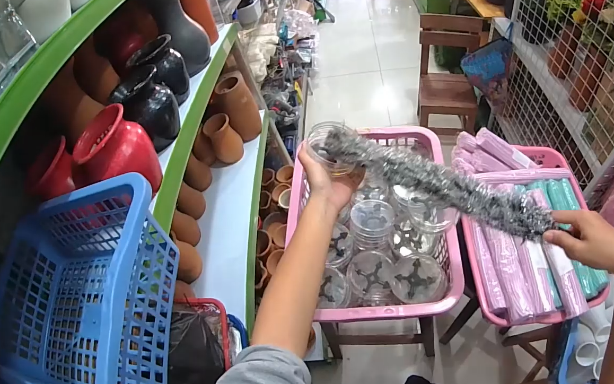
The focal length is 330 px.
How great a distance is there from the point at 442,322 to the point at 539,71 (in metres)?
1.12

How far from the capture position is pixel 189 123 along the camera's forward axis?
0.67 m

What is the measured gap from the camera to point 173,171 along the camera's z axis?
59.9 centimetres

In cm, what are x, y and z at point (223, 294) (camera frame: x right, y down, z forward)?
(-24.0, 27.7, 85.3)

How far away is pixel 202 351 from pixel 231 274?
1.151 ft

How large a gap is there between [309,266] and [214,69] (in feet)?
2.06

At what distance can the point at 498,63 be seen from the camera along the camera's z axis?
3.956 feet

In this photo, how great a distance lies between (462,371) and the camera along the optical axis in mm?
1091

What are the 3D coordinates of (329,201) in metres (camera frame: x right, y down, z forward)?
(0.032, 0.015, 0.477)

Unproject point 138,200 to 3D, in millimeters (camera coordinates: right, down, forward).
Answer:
(-204, 10, 351)

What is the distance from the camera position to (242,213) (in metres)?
1.01

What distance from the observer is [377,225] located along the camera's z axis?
0.64 m

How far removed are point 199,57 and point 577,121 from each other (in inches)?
46.78

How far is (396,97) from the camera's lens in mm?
2083

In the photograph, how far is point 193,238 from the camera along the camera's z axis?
95.6 cm

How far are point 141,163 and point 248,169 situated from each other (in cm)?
61.0

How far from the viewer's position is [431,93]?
5.186ft
